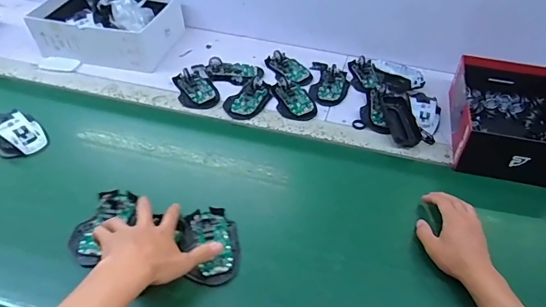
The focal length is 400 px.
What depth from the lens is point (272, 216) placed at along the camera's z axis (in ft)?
1.950

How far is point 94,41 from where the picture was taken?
0.856m

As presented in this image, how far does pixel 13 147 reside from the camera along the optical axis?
68.4 centimetres

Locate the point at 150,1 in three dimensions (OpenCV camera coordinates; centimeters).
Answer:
(-26.0, -32.8, 92.5)

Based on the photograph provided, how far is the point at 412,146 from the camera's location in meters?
0.683

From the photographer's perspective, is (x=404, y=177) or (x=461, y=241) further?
(x=404, y=177)

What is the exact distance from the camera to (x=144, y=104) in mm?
787

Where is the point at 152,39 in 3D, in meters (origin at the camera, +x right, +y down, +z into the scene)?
(-0.235, -0.225, 0.839)

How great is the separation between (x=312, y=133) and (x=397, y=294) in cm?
32.0

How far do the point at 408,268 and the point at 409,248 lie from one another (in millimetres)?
30

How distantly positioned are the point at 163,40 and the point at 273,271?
0.574 metres

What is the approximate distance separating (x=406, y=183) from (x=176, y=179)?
14.42 inches

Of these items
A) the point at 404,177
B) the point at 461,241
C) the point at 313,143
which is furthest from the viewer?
the point at 313,143

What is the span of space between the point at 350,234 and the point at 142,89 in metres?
0.501

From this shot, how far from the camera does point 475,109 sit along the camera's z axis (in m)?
0.722

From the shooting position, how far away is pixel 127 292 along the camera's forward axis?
40.5cm

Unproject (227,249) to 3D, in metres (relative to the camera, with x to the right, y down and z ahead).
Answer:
(-0.059, 0.130, 0.543)

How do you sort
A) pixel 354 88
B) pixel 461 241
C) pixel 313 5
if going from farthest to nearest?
pixel 313 5
pixel 354 88
pixel 461 241

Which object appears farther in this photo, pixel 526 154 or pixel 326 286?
pixel 526 154

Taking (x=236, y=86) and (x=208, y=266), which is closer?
(x=208, y=266)

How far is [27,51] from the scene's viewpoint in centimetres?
90.9

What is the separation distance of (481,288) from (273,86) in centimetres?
51.7

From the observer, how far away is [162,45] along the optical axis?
2.879 feet
